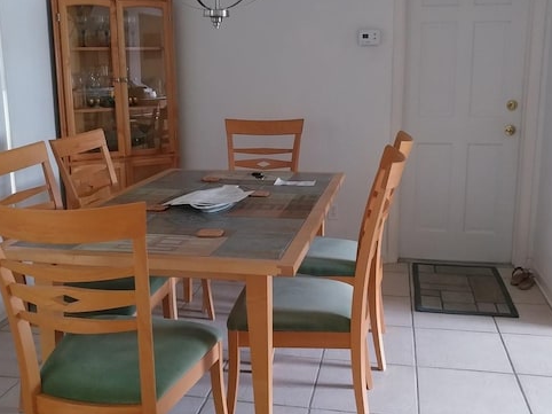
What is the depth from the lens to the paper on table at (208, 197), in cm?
235.5
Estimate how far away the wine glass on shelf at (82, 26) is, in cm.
360.4
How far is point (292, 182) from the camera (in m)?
2.727
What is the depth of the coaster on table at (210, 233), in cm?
189.8
